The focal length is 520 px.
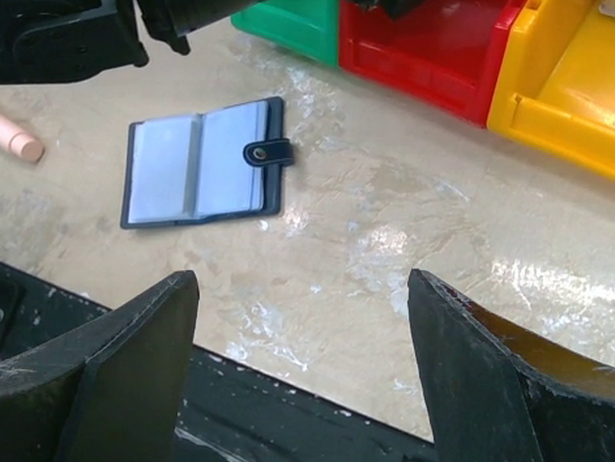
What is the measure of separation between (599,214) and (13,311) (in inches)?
20.74

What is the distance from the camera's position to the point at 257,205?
0.405 m

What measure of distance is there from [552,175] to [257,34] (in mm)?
254

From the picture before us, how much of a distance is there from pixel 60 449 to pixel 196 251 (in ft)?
1.233

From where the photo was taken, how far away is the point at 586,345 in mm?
297

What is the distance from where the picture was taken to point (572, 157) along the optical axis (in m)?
0.292

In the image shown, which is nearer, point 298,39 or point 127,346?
point 127,346

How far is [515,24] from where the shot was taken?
273 millimetres

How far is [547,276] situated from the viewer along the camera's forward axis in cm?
31.4

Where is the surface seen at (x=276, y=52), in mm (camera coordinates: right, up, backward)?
(-28, 157, -448)

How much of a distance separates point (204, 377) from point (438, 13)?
0.330 m

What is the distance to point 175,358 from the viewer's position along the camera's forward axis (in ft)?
0.413

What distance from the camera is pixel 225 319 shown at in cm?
41.1

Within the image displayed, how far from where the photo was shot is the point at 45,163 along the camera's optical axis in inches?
22.08

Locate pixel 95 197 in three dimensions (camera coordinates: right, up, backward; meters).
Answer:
(-0.212, 0.033, -0.510)

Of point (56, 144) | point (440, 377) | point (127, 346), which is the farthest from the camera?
point (56, 144)

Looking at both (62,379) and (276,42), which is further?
(276,42)

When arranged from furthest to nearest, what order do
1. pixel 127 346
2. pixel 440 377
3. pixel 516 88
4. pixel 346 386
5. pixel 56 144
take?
pixel 56 144
pixel 346 386
pixel 516 88
pixel 440 377
pixel 127 346

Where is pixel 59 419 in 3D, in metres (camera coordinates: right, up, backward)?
(-0.033, -0.025, -0.068)

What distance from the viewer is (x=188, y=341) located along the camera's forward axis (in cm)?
14.1

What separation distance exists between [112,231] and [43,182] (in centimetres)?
13.3

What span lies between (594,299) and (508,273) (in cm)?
5.0

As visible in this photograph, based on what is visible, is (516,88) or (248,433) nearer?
(516,88)
